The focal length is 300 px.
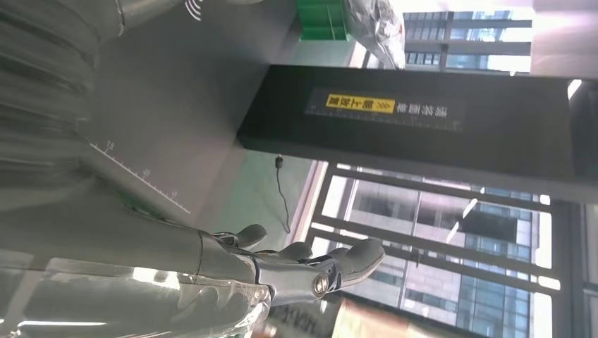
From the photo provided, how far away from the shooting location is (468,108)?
346 mm

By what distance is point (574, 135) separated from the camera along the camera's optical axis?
0.305 m

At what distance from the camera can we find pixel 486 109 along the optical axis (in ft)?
1.113

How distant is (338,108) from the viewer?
1.315ft

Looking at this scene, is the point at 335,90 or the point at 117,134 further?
the point at 335,90

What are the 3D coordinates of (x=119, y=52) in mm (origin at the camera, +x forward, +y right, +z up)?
(254, -151, 102)

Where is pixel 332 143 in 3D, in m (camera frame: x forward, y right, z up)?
(0.383, 0.043, 0.037)

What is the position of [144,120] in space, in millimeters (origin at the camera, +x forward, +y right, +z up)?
(288, -146, 51)

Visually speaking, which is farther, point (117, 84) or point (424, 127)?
point (424, 127)

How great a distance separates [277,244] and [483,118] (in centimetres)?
51.4

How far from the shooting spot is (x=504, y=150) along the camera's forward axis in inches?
12.58

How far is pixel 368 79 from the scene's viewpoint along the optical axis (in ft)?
1.324

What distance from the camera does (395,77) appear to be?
0.392 m

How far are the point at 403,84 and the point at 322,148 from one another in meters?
0.131

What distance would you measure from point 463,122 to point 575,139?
0.103m

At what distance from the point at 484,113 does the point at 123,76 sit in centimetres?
37.0

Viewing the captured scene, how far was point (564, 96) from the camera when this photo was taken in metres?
0.320

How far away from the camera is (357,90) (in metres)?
0.402

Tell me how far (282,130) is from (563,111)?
1.033 feet

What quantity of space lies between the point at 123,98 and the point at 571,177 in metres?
0.426

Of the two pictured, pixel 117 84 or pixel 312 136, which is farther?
pixel 312 136
